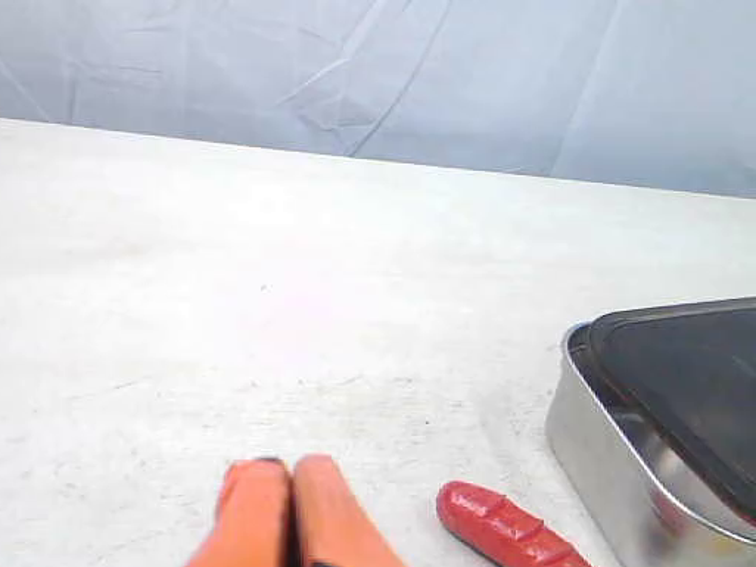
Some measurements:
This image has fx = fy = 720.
Does nudging the lid on its right side, as the camera sees it, move it closer or farther, relative to the sausage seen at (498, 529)?
[1] farther [2] closer
2
If you number the objects in this photo along a horizontal line so that the sausage gets a larger number than the lid, do you start counting from the right or left?
[1] left [2] right
2
If detections are sorted by top-left-origin y in descending order, which comes first, the lid or the sausage?
[1] the sausage [2] the lid
1
